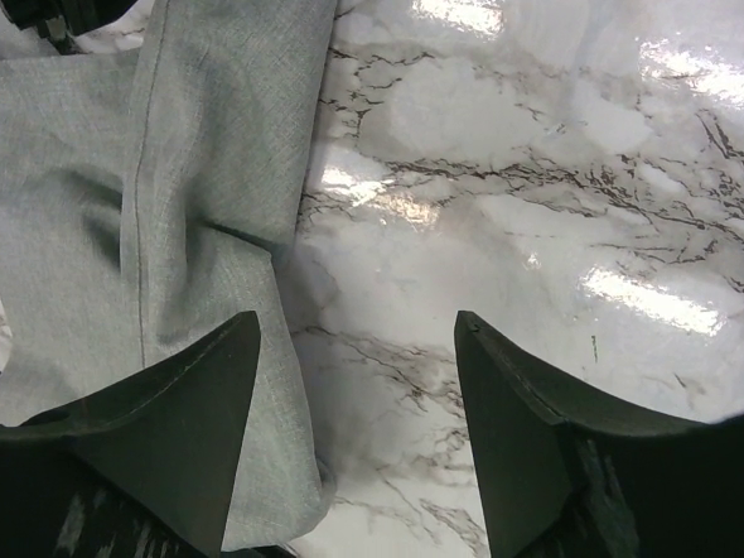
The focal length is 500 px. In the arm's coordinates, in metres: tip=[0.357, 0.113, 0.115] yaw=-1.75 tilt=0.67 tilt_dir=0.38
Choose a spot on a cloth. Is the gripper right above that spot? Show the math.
Cloth: at (135, 176)
Where the gripper would land: (442, 238)
Offset right in the picture ≈ -0.150 m
Offset up in the picture ≈ 0.027 m
Picture right, in the arm's axes = (cos(yaw), sin(yaw)) = (cos(-1.75), sin(-1.75)) = (-0.178, -0.984)
Picture up, in the arm's axes = (-sin(yaw), cos(yaw)) = (0.984, -0.178)
Move = offset right × picture right + offset up × picture up = -0.150 × (-0.178, -0.984) + 0.027 × (0.984, -0.178) = (0.053, 0.143) m
New position = tip + move = (0.357, 0.113) + (0.053, 0.143) = (0.410, 0.256) m
Distance to move = √(0.053² + 0.143²) = 0.153 m
Lined up (within 0.02 m)? 0.153 ≥ 0.02, so no
